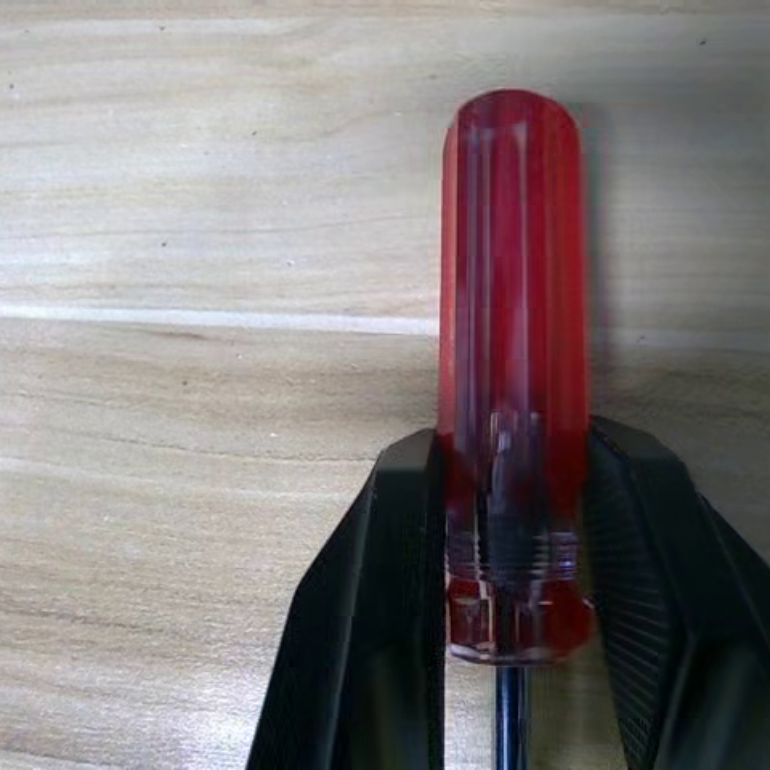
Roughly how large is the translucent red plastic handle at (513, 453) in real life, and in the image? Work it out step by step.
True span ≈ 8.4 cm
Edge pixels: (509, 90), (516, 663)
Span in the image = √((516 − 509)² + (663 − 90)²) = 573 px
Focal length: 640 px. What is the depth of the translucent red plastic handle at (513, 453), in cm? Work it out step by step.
Depth = focal length × true span ÷ span in the image = 640 × 8.4 ÷ 573 = 9.4 cm
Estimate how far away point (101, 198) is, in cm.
13.8
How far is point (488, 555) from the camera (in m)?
0.090
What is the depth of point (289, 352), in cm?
12.3
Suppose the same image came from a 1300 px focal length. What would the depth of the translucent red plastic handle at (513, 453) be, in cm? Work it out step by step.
Depth = focal length × true span ÷ span in the image = 1300 × 8.4 ÷ 573 = 19.1 cm
